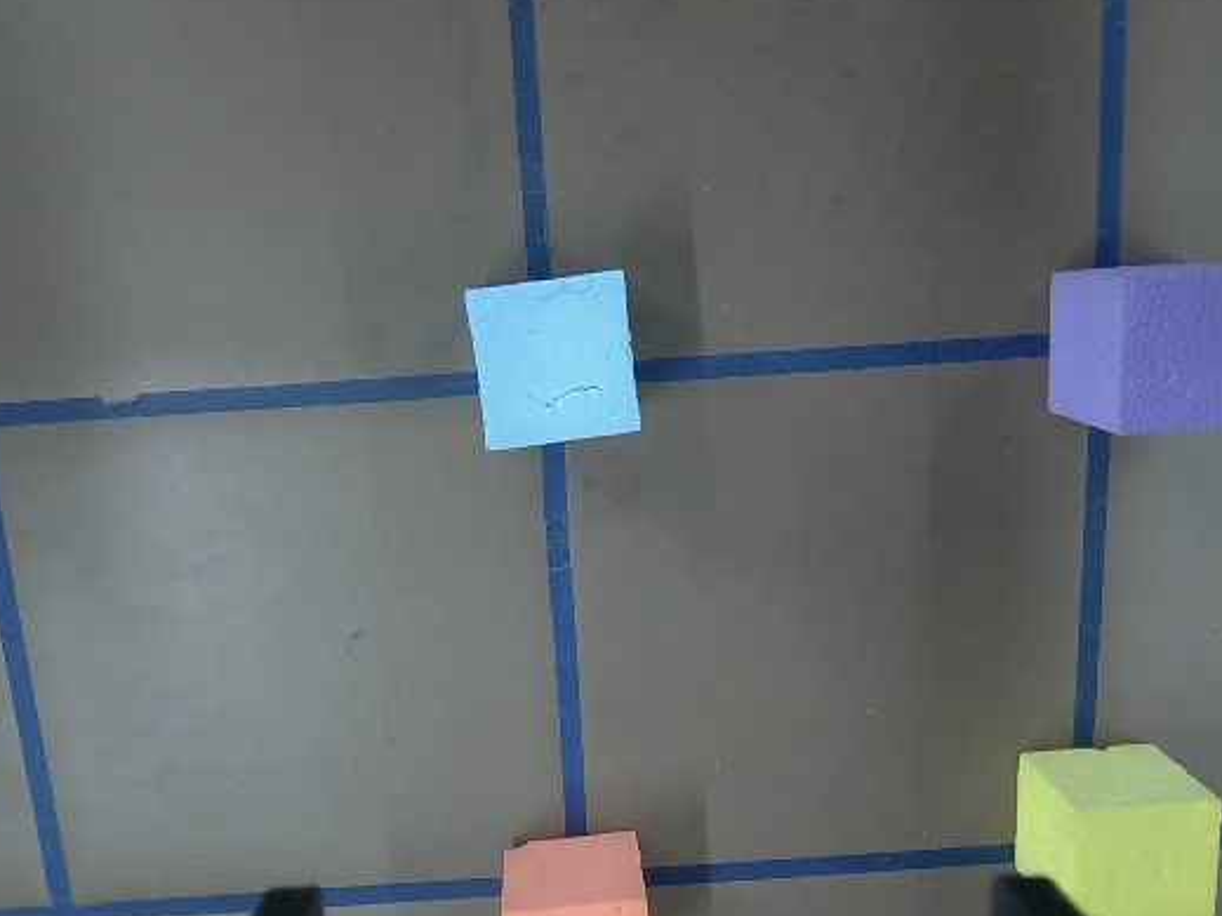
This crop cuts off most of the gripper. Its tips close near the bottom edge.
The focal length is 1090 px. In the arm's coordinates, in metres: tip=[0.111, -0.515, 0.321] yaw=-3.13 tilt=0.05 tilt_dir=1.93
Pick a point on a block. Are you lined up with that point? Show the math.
Block: at (1117, 822)
Going straight down, the gripper lands at: (589, 533)
Gap right in the picture ≈ 0.212 m
Gap up in the picture ≈ -0.116 m
Picture right, in the arm's axes = (cos(yaw), sin(yaw)) = (cos(-3.13), sin(-3.13)) = (-1.000, -0.012)
Picture up, in the arm's axes = (-sin(yaw), cos(yaw)) = (0.012, -1.000)
Move = gap right * picture right + gap up * picture up = 0.212 * (-1.000, -0.012) + (-0.116) * (0.012, -1.000) = (-0.213, 0.113) m
Goal = tip + move = (0.111, -0.515) + (-0.213, 0.113) = (-0.102, -0.402) m
Distance to move = sqrt((-0.213)^2 + 0.113^2) = 0.241 m
Lined up (within 0.02 m)? 0.241 >= 0.02, so no
